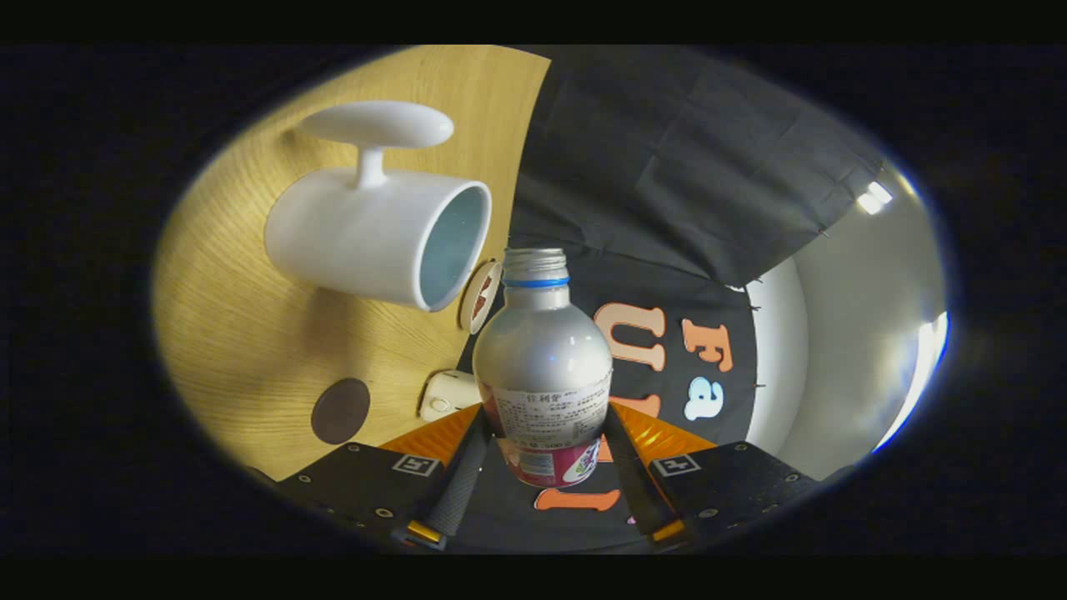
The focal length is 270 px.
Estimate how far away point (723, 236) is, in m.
0.807
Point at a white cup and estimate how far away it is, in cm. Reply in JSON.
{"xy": [375, 242], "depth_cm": 7.5}
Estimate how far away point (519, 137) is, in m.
0.418
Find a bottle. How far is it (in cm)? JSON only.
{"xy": [541, 359], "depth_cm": 10.1}
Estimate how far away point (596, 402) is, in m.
0.112
